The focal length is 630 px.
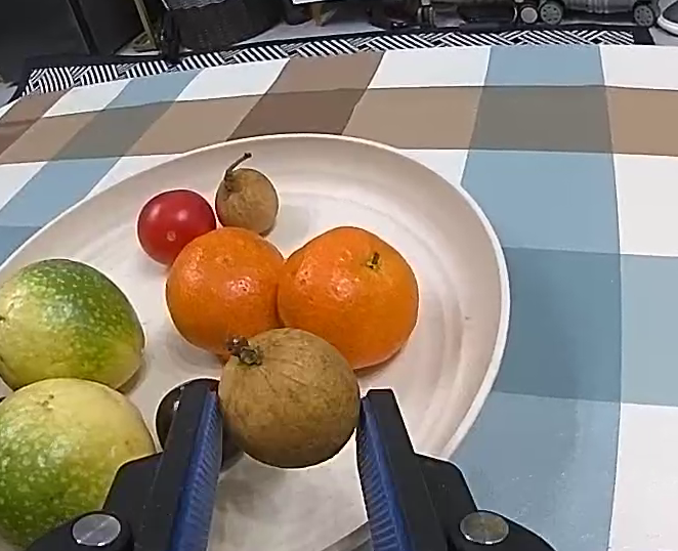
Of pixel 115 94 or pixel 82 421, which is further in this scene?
pixel 115 94

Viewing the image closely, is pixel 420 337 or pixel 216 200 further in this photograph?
pixel 216 200

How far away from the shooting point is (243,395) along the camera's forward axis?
11.4 centimetres

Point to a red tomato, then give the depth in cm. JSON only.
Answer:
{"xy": [173, 222], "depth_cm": 23.0}

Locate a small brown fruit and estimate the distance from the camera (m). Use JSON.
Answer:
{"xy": [245, 199], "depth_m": 0.237}

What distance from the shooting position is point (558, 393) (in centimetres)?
17.3

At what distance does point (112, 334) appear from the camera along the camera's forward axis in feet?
0.60

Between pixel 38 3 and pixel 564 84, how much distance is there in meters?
2.03

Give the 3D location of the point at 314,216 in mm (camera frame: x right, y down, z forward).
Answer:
(-9, -23, 248)

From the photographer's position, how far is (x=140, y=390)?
0.20m

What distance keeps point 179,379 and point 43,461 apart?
74 millimetres

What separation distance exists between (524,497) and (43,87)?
6.981 feet

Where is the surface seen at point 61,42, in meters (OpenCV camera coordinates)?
(-0.922, -0.786, 1.863)

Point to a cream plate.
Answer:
(463,371)

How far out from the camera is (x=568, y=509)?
146 mm

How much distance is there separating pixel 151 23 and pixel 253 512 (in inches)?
81.77

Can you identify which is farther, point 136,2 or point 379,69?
point 136,2

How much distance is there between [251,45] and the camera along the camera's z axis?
5.607ft

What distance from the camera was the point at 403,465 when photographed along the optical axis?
97mm

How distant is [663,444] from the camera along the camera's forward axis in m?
0.15
